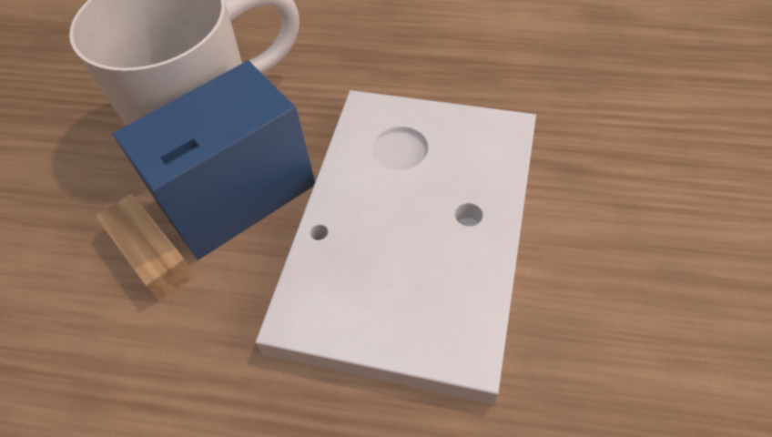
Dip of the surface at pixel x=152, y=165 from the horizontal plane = 0 deg
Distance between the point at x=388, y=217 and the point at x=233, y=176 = 75 mm
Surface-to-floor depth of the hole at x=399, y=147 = 4 mm
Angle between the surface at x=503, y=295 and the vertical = 90 deg
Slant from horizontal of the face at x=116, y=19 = 88 deg
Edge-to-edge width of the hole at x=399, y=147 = 30 mm
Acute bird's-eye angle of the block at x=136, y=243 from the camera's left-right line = 49 deg
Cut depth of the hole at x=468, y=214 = 13 mm
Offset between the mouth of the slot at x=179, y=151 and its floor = 5 mm
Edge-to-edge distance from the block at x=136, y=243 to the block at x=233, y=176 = 5 mm
